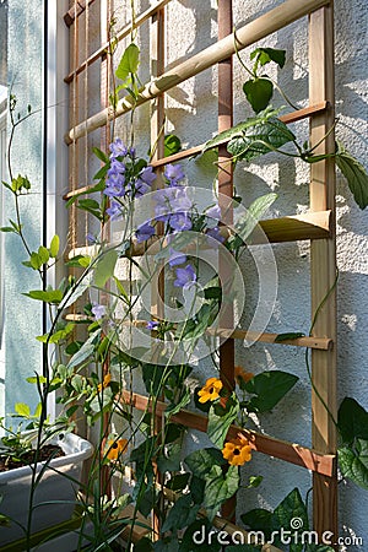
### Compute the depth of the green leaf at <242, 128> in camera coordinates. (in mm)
It's 1162 mm away.

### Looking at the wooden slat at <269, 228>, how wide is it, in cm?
Best guess: 2.9 cm.

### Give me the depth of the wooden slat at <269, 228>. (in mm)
Close to 1222 mm.

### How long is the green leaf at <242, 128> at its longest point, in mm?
close to 114 mm

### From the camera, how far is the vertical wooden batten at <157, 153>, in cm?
Estimated at 149.4 cm.

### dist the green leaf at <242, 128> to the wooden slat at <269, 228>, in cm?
Close to 14.9 cm.

